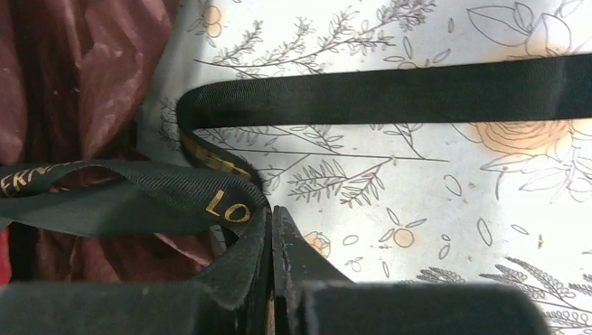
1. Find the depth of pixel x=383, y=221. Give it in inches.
roughly 7.5 inches
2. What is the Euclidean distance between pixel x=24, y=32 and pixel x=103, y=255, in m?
roughly 0.107 metres
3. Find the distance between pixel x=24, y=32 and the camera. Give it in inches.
roughly 6.5 inches
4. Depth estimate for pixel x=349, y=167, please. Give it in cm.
roughly 19.2 centimetres
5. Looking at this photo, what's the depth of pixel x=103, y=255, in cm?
roughly 18.4 centimetres
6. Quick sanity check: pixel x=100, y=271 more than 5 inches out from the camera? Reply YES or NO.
YES
